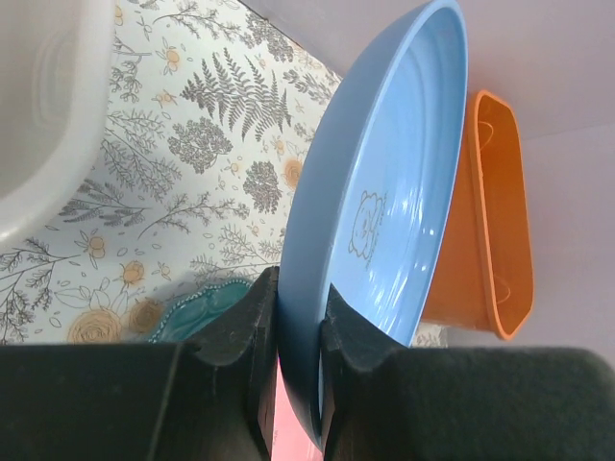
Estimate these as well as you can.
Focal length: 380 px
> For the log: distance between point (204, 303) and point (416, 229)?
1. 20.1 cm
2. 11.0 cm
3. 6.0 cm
1
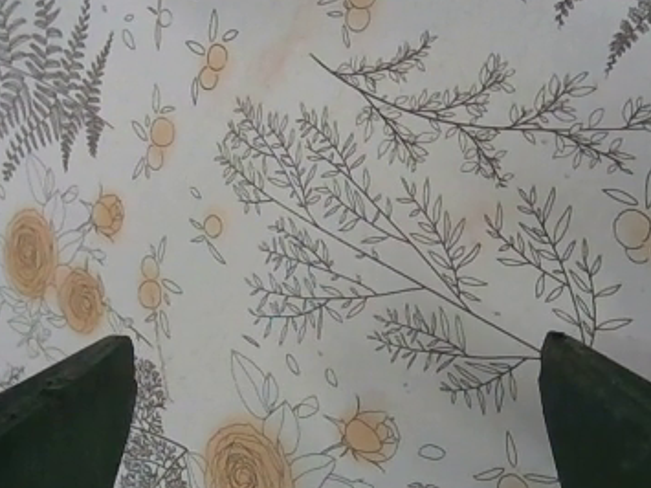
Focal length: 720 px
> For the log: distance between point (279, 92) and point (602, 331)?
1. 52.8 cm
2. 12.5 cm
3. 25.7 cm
2
